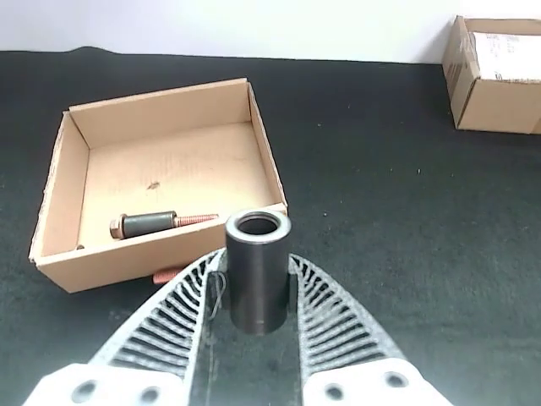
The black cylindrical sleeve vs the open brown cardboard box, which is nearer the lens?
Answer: The black cylindrical sleeve.
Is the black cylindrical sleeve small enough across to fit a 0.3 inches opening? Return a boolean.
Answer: False
